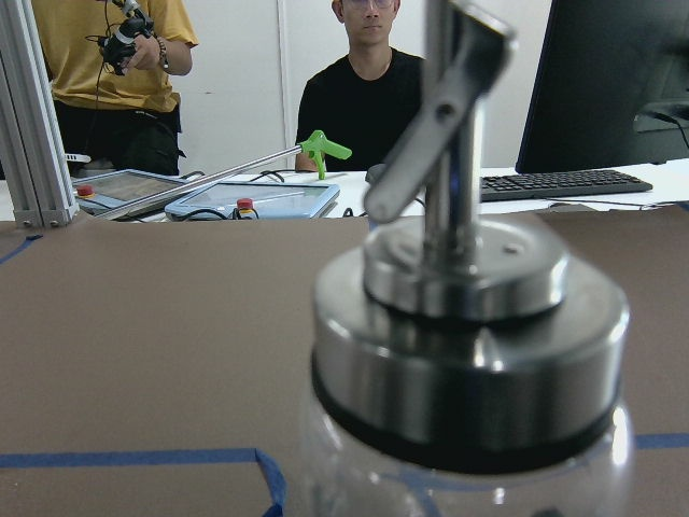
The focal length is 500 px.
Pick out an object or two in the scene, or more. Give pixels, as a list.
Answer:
- bottle (470, 334)

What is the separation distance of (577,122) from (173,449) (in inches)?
25.30

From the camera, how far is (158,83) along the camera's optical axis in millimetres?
1653

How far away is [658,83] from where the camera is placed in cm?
69.5

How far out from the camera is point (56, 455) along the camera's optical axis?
273 mm

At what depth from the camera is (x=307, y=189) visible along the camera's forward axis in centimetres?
105.1

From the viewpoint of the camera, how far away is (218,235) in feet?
1.95

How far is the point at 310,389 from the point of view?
318mm

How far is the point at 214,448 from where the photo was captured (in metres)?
0.28

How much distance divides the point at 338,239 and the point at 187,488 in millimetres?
355

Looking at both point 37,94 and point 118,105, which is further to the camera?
point 118,105

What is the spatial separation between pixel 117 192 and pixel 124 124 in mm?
633

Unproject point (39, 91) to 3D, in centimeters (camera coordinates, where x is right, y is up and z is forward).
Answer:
(-34.2, 18.5, 55.4)

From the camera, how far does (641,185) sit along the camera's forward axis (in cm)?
106.6

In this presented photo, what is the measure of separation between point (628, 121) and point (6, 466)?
0.79 metres

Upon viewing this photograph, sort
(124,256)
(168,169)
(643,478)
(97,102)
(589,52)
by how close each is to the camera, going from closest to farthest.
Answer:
(643,478), (124,256), (589,52), (168,169), (97,102)

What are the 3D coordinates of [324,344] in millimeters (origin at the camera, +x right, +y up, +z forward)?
(-13, -53, 303)

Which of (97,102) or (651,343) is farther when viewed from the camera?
(97,102)
